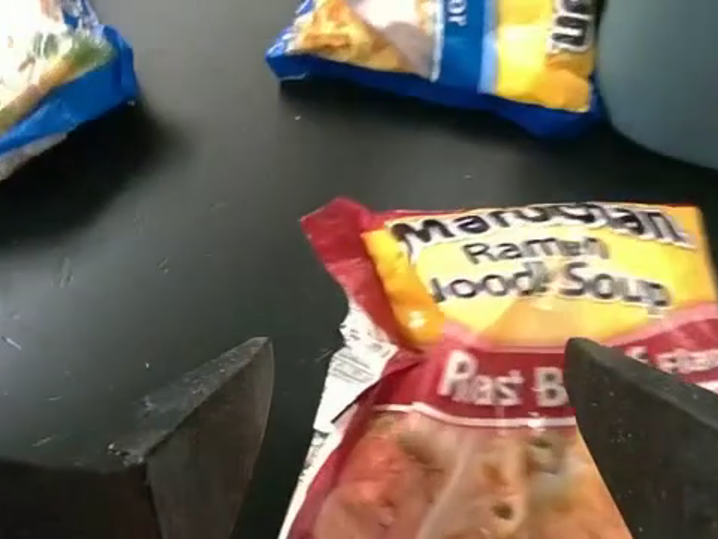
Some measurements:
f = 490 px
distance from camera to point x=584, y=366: 9.6 centimeters
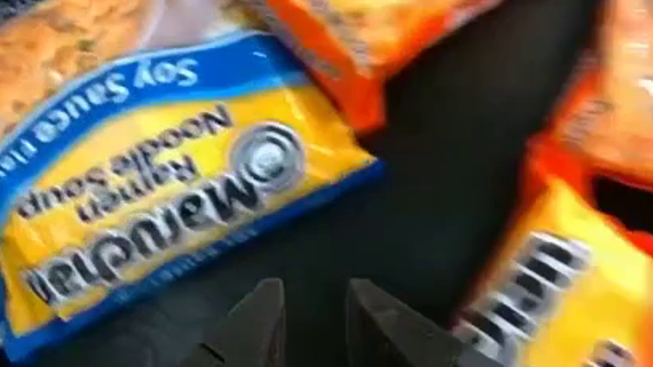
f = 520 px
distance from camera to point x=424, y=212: 18.0 centimeters
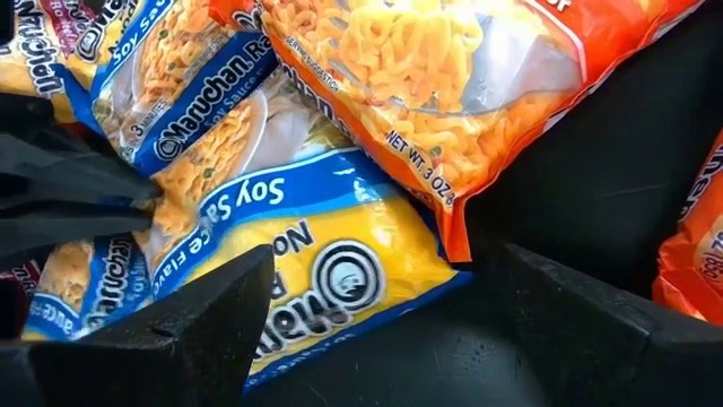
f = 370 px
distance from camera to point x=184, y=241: 14.6 centimeters
